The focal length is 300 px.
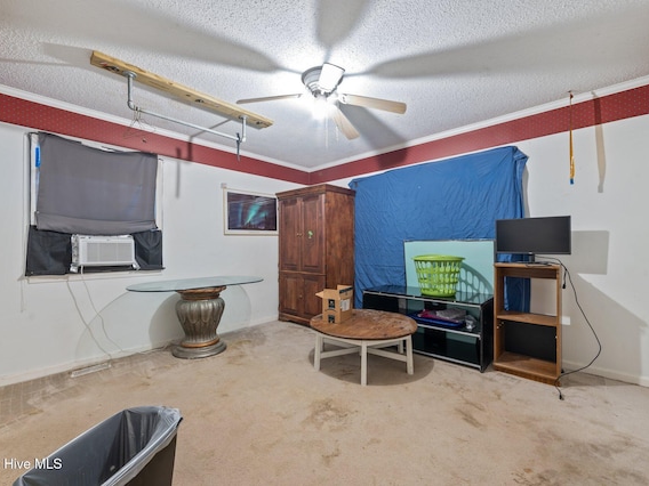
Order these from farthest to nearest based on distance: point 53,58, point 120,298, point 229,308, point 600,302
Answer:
point 229,308 → point 120,298 → point 600,302 → point 53,58

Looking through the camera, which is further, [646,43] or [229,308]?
[229,308]

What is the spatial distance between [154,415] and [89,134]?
9.81ft

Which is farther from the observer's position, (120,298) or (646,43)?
(120,298)

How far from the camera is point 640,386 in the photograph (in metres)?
2.48

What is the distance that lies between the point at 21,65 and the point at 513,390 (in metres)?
4.58

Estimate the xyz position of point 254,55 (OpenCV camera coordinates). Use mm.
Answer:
(-507, -1356, 2155)

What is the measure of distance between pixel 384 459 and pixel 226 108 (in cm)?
295

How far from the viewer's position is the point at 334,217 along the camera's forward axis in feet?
13.9

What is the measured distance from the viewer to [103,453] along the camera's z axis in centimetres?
125

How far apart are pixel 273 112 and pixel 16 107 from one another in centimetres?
223

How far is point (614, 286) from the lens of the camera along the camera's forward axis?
2614mm

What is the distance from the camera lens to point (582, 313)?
2.76 m

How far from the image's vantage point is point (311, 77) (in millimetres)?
2276

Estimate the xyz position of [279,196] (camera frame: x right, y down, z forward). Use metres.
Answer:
(-0.70, -0.72, 4.66)

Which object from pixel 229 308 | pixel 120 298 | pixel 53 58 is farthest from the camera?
pixel 229 308

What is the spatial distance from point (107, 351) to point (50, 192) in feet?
5.43

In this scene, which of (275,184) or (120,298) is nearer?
(120,298)

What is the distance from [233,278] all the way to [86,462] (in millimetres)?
2437

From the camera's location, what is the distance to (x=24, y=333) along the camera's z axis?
2.63 metres

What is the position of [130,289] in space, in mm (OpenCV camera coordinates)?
(-1764, 419, 2719)

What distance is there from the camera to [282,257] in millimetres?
4685

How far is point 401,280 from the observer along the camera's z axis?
4.01 metres
